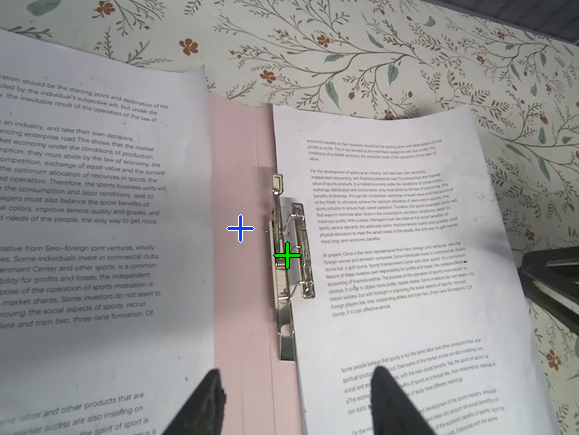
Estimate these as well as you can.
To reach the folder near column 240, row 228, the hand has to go left.
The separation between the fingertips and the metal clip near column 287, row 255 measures 5 inches.
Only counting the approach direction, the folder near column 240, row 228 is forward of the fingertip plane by 5 inches.
